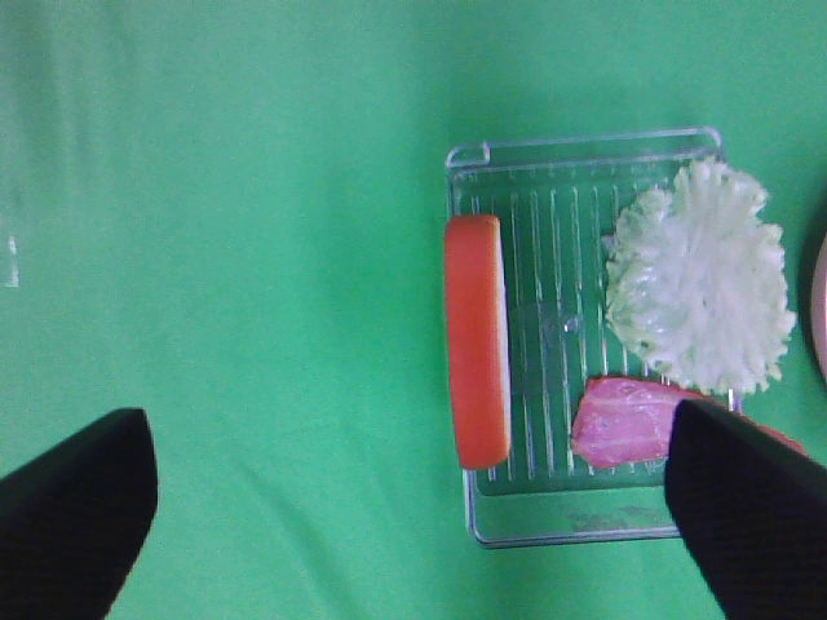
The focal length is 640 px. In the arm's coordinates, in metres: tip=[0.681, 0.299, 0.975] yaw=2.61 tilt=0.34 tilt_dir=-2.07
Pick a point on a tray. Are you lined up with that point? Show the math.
Tray: at (556, 193)
Where the gripper would land: (406, 326)
Error right in the picture ≈ 0.083 m
Error up in the picture ≈ 0.076 m
Picture right, in the arm's axes = (cos(yaw), sin(yaw)) = (cos(2.61), sin(2.61)) = (-0.862, 0.507)
Picture up, in the arm's axes = (-sin(yaw), cos(yaw)) = (-0.507, -0.862)
Move = error right × picture right + error up × picture up = 0.083 × (-0.862, 0.507) + 0.076 × (-0.507, -0.862) = (-0.110, -0.023) m
Target = tip + move = (0.681, 0.299) + (-0.110, -0.023) = (0.571, 0.276) m
Length of the move = √((-0.110)² + (-0.023)²) = 0.112 m
Lined up (within 0.02 m)? 0.112 ≥ 0.02, so no
